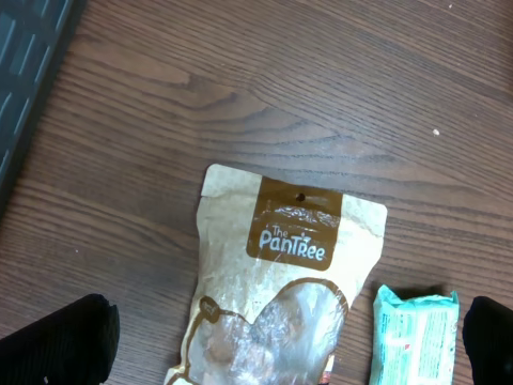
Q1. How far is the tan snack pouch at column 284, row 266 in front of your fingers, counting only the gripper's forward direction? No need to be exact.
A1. 14 cm

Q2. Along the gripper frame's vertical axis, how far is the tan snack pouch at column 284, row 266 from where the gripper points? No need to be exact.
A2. 10 cm down

